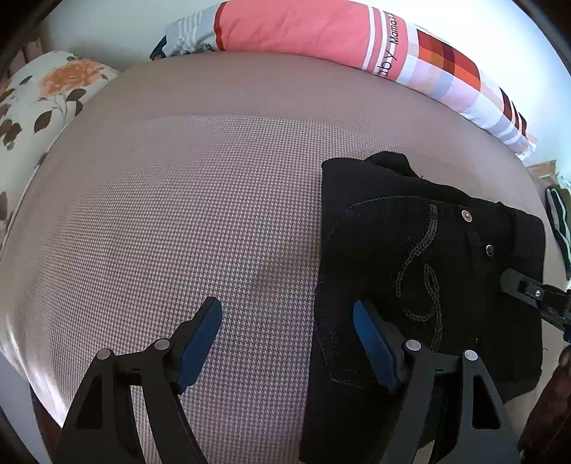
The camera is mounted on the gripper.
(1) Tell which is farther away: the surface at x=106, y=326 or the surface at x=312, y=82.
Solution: The surface at x=312, y=82.
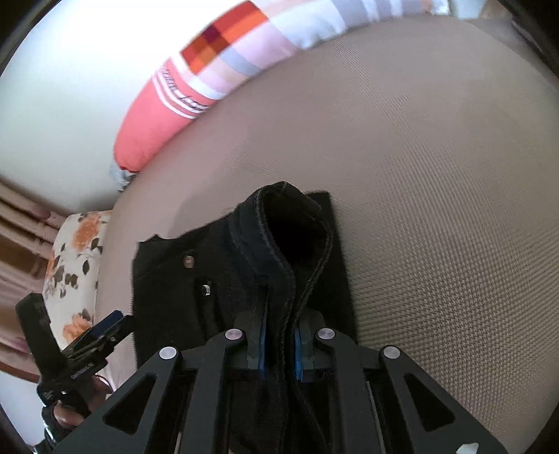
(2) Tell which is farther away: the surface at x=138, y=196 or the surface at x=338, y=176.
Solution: The surface at x=138, y=196.
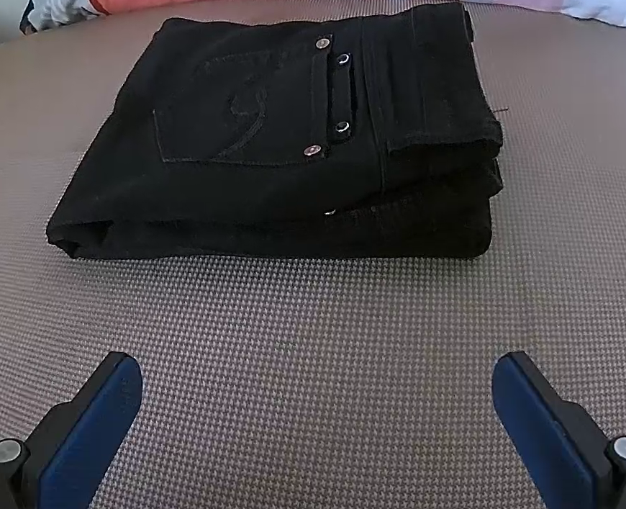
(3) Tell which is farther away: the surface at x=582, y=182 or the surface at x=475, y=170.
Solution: The surface at x=582, y=182.
